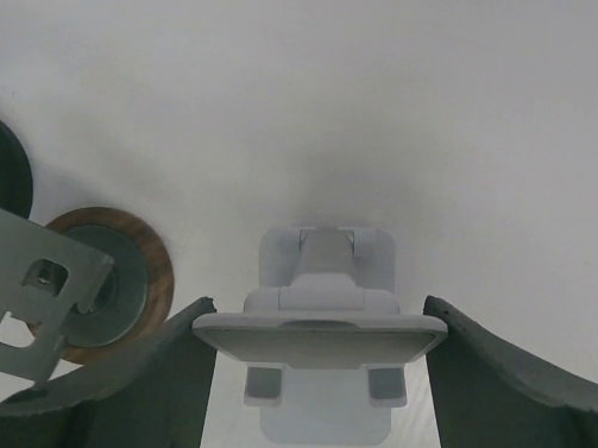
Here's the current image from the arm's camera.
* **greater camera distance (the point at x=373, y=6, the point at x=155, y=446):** The point at x=373, y=6.
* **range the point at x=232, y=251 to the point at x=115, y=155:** 9.4cm.
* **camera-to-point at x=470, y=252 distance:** 26.3cm.
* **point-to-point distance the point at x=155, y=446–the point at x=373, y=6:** 27.5cm.
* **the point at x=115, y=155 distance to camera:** 29.3cm.
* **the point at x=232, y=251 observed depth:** 27.8cm.
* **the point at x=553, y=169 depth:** 26.4cm.
